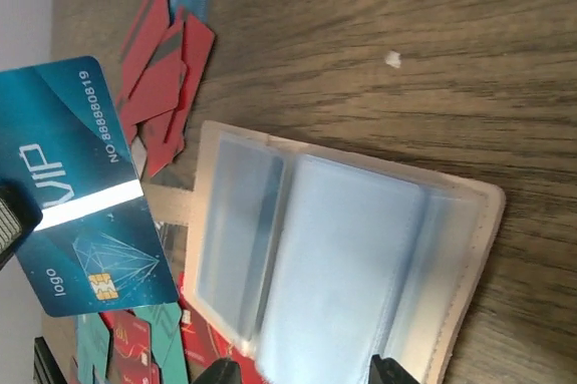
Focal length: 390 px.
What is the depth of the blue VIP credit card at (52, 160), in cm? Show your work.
Real size ≈ 8.3 cm
Edge pixels: (21, 69), (103, 309)
Apparent size = √((103 - 21)² + (309 - 69)²) = 254 px
Depth = focal length × real size / apparent size = 390 × 8.3 / 254 = 12.7 cm
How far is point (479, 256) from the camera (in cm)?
10.8
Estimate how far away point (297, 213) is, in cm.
15.2
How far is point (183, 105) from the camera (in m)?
0.243
